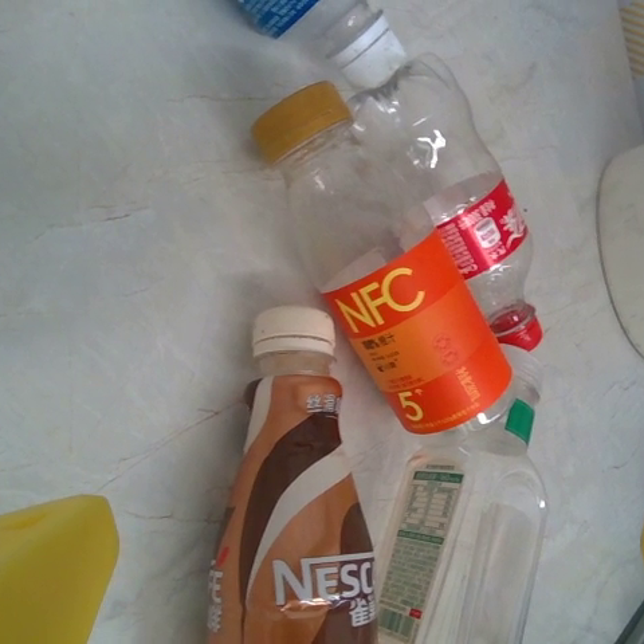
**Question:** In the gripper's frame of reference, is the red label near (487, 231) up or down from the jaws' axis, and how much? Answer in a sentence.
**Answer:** In the gripper's frame, the red label near (487, 231) sits relative to its pointing line, up or down, at 0.4 centimeters up.

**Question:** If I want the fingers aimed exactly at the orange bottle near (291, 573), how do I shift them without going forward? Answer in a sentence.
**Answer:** The end effector points straight at the orange bottle near (291, 573) after shifting 2.6 centimeters to the left and 6.5 centimeters down.

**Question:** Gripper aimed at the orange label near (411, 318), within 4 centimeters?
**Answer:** yes

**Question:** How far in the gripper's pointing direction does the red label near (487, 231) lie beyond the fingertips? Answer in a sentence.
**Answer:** Along the gripper's pointing direction, the red label near (487, 231) lies ahead of the fingertips by 17.1 centimeters.

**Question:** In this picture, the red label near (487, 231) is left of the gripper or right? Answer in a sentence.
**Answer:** To center on the red label near (487, 231), the arm must translate right.

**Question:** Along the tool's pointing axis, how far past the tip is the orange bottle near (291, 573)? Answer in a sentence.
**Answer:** The fingertips would draw even with the orange bottle near (291, 573) after a forward move of 4.1 centimeters.

